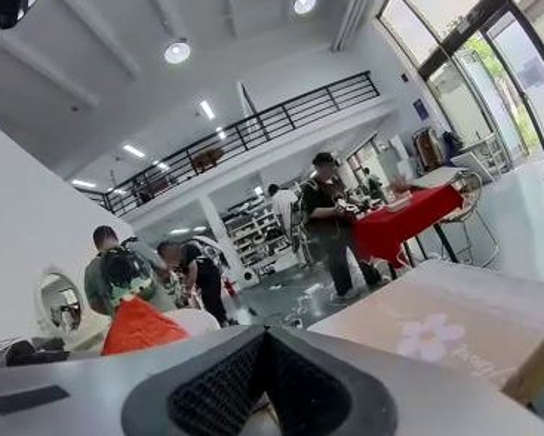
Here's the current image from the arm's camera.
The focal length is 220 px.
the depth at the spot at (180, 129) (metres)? 7.152m or so.
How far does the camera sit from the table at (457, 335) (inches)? 16.6in.
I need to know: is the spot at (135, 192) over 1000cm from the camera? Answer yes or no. No
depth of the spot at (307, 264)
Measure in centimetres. It's about 435.3cm away.
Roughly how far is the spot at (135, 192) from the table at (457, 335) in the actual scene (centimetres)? Roughly 630.1cm in a straight line.
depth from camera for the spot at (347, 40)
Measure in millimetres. Roughly 4802mm.
